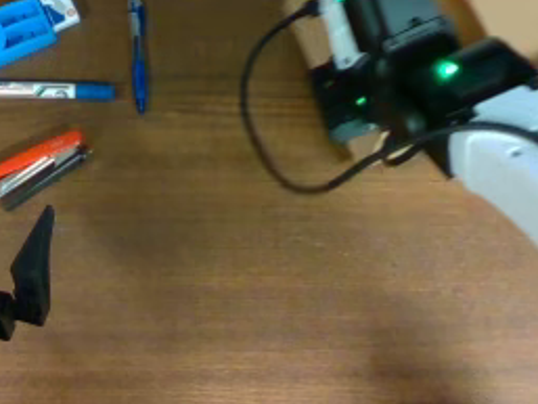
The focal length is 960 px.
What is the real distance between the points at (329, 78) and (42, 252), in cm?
26.4
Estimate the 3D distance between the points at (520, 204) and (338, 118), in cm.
23.6
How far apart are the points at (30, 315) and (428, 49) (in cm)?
35.9
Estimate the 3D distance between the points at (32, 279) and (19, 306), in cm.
4.2
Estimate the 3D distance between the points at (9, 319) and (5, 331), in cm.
1.0
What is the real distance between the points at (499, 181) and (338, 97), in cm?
22.5
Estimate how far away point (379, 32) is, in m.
0.652
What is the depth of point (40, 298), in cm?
71.4
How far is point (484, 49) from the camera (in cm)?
59.9
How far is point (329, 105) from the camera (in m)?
0.758
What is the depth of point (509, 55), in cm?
59.0
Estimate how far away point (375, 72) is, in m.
0.695
